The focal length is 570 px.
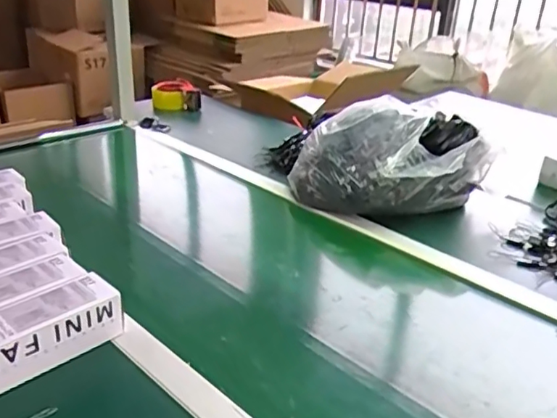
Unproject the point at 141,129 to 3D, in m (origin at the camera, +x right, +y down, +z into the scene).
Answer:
(-0.332, -0.193, 1.377)

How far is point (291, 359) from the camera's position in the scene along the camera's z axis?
0.638 m

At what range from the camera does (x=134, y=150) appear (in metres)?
1.419

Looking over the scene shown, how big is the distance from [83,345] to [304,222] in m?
0.546

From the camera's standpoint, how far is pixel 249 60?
2730 mm

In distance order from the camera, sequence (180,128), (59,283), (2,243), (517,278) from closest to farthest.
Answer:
(59,283) → (2,243) → (517,278) → (180,128)

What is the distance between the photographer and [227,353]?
68.7 centimetres

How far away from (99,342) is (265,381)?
19.8 centimetres

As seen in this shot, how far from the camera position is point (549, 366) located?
67.4cm

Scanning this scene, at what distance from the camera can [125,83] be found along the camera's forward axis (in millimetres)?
1366

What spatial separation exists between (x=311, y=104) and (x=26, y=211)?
1.218 metres

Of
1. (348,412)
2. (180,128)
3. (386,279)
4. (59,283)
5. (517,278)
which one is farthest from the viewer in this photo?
(180,128)

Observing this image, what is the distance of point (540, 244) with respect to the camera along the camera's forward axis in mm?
907

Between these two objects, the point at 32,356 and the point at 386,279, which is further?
the point at 386,279

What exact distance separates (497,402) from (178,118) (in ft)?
3.624

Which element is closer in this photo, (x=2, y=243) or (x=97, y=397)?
(x=97, y=397)

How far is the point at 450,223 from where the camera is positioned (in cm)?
106.9

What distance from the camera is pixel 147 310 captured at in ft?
2.945

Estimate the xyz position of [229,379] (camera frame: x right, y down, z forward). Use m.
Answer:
(-0.057, 0.199, 0.666)

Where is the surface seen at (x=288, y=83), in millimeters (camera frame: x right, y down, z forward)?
(36, -462, 2094)

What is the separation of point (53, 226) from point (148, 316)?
20.7 cm

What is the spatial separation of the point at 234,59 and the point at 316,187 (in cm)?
183.4

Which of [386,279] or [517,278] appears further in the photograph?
[386,279]
